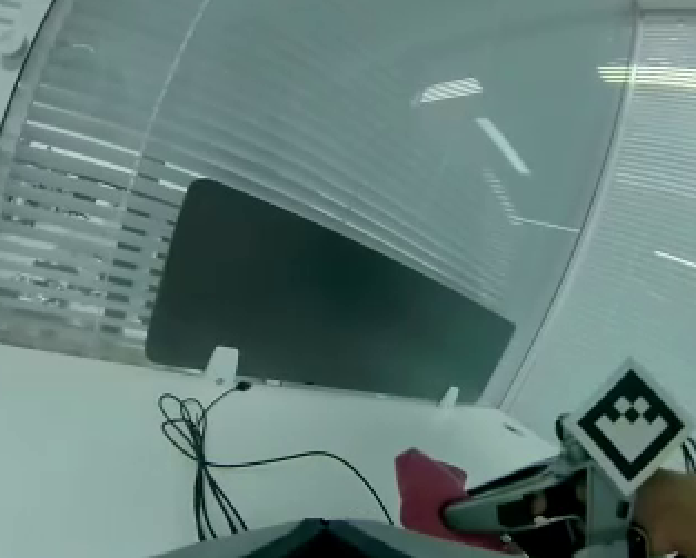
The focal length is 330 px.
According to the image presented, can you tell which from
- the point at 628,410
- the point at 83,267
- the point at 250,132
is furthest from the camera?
the point at 250,132

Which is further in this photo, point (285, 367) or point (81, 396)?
point (285, 367)

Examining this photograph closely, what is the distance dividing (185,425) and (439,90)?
64.1cm

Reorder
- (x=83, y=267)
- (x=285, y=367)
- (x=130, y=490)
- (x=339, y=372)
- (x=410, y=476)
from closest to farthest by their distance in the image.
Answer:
1. (x=130, y=490)
2. (x=410, y=476)
3. (x=83, y=267)
4. (x=285, y=367)
5. (x=339, y=372)

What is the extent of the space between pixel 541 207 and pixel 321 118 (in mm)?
626

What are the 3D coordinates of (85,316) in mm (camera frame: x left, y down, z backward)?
(324, 32, -346)

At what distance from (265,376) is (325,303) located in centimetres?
14.1

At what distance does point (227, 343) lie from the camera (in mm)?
424

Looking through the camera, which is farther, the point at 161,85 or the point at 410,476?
the point at 161,85

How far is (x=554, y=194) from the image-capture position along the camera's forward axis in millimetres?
836

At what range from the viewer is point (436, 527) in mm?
225

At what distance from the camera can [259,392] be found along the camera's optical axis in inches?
17.68

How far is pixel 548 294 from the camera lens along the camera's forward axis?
3.083ft

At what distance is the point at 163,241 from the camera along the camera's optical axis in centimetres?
38.6

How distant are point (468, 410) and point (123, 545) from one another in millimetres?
814

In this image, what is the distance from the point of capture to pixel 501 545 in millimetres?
210

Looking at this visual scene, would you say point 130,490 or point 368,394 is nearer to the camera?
point 130,490

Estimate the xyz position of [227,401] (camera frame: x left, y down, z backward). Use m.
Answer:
(0.154, 0.152, -0.389)

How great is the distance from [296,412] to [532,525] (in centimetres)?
32.6

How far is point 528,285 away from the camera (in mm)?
865

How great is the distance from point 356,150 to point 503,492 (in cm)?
47.8

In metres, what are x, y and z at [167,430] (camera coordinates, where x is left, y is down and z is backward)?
(0.182, 0.146, -0.284)

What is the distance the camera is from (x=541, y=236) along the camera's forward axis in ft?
2.771
